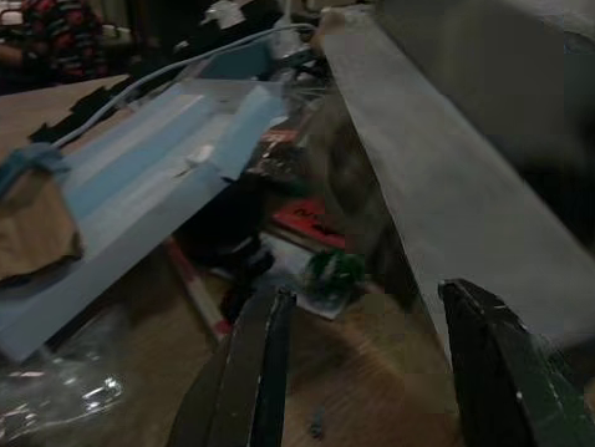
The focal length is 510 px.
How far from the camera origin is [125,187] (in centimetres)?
29.5

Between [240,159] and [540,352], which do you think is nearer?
[540,352]

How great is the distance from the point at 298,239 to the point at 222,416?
0.268 meters

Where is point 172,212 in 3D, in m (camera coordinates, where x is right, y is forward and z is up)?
(-0.061, 0.257, 0.006)

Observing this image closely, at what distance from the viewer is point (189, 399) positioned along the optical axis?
76 mm

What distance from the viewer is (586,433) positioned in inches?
2.57

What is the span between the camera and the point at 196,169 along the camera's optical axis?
266mm

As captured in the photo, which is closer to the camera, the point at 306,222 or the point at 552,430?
the point at 552,430

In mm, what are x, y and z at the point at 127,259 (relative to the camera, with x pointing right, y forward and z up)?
(-78, 242, -17)

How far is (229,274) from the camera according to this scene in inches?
12.19

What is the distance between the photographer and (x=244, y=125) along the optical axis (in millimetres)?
283

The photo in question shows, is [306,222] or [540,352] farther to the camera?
[306,222]

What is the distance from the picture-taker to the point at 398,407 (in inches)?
8.96

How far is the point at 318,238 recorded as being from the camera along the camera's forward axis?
336 millimetres

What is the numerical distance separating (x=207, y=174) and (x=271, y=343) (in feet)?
0.634

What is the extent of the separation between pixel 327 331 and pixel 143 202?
0.115 m

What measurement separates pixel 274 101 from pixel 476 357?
23.4 cm
